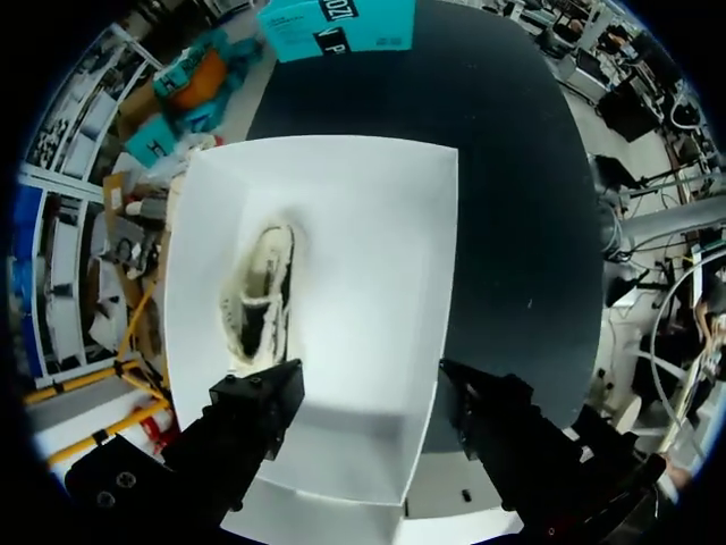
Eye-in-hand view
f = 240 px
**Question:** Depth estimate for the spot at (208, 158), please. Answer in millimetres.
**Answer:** It's about 214 millimetres away.

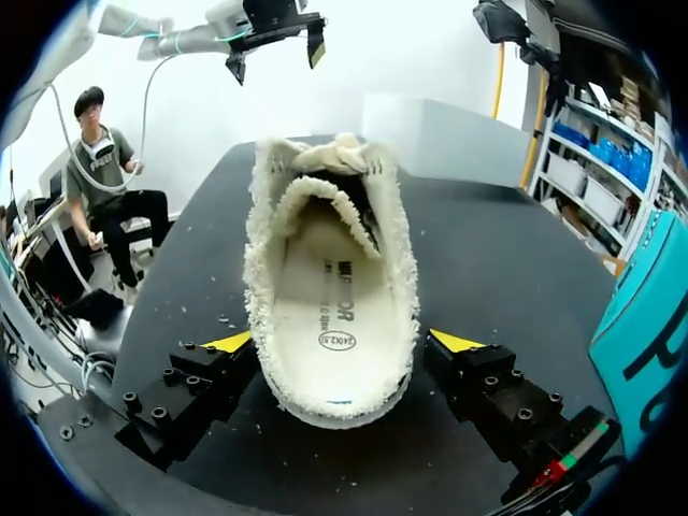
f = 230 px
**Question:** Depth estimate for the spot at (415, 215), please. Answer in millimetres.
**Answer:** It's about 256 millimetres away.

